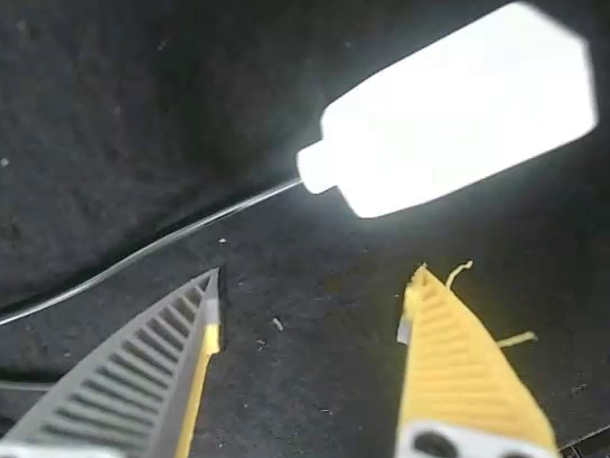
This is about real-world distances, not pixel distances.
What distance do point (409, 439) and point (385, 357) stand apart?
10.2cm

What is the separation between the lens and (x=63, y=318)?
5.97 inches

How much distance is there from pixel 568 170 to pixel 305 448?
135mm

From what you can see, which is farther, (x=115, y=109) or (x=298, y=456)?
(x=298, y=456)

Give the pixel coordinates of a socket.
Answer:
(457, 108)

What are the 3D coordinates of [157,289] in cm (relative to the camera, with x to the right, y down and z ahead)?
(-4.4, 1.8, 15.1)

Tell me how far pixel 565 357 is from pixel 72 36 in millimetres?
184

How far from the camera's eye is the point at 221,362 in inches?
6.69

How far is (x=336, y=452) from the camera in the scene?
0.20 meters

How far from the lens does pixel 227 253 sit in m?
0.15

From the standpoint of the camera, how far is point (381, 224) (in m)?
0.15

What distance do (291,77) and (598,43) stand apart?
0.244 ft

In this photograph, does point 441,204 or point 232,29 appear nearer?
point 232,29

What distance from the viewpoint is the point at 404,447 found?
2.98 inches

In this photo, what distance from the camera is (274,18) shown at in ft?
0.37

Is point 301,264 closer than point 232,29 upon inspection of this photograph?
No

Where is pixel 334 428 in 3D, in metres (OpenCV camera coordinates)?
(0.011, 0.075, 0.195)

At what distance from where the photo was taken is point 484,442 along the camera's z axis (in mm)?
76
